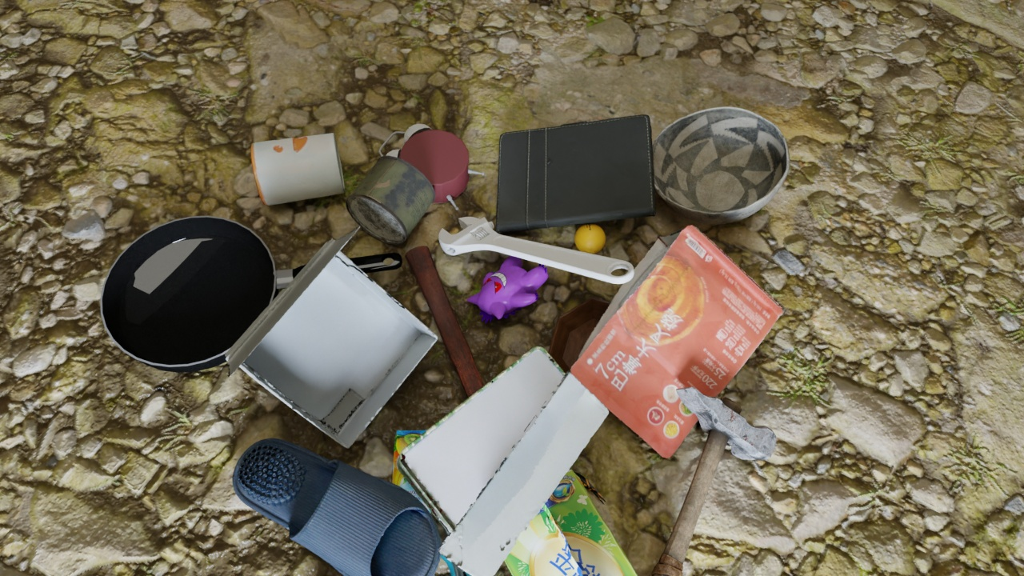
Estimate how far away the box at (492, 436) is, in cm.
79.1
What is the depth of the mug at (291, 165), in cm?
96.2
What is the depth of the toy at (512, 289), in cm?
90.4
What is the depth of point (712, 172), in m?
0.938
